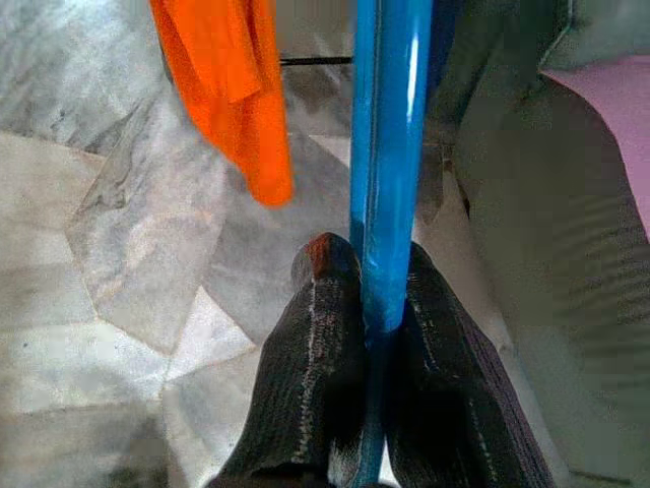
1. Given the spot at [330, 300] and the spot at [619, 117], return the one farther from the camera. Answer in a sentence.
The spot at [619, 117] is farther.
2. Given the spot at [372, 180] and the spot at [144, 130], return the one farther from the camera. Answer in a sentence.
The spot at [144, 130] is farther.
3. Given the spot at [543, 72] and the spot at [99, 146], return the one farther from the camera. Answer in a sentence.
The spot at [99, 146] is farther.
4. depth of the spot at [243, 356]
A rough figure will do. Tell me briefly.
Roughly 75 cm.
5. How far from the spot at [619, 117] is the spot at [144, 130]? A rough figure will do. Answer in a sentence.
I'd say 89 cm.
6. How far would I have to move to get from the spot at [543, 72] to the spot at [243, 356] in a straight line? A rough figure will do. Tell me briefly.
66 cm or so.
7. Estimate, in the real 3D scene, the distance from the spot at [99, 146] to the spot at [330, 300]. A rough figure will do. Tell me briefly.
About 101 cm apart.
